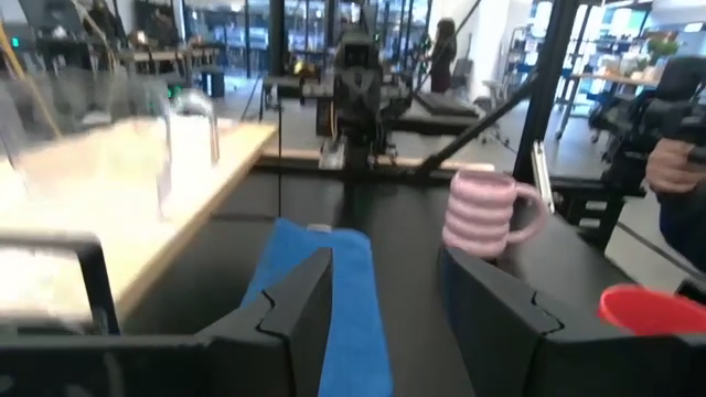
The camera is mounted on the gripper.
the lilac mug horizontal offset from tool tip	Right by 15 cm
remaining fingertip advance to the lilac mug	33 cm
gripper tip distance to the handle @ x=527, y=192	44 cm
